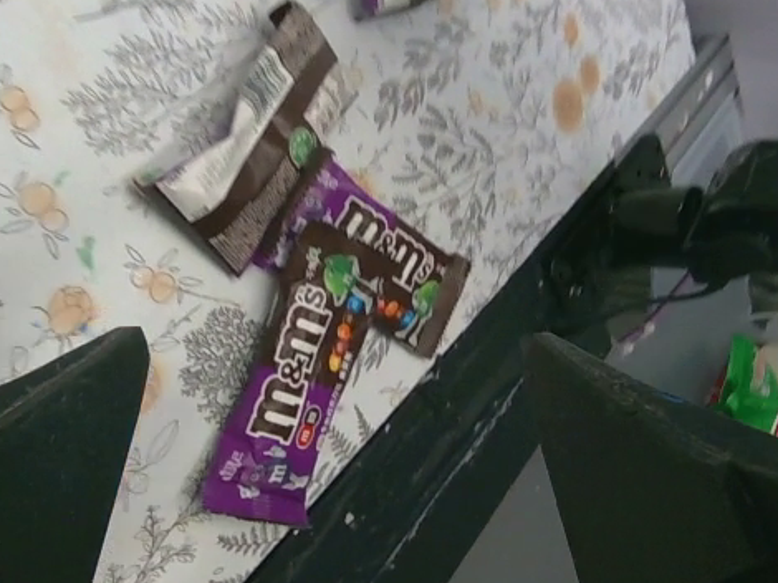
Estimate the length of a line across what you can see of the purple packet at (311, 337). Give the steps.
Actual size: about 13.6 cm
Edges: (250, 517), (347, 236)
Apparent size = sqrt((347 - 250)^2 + (517 - 236)^2) = 297 px
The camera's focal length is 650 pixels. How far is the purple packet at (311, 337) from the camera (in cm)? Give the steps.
Depth = focal length * actual size / apparent size = 650 * 13.6 / 297 = 29.8 cm
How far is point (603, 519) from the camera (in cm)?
10.6
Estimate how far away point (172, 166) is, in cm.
27.6
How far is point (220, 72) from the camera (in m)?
0.289
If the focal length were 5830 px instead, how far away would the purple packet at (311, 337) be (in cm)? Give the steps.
Depth = focal length * actual size / apparent size = 5830 * 13.6 / 297 = 267.0 cm
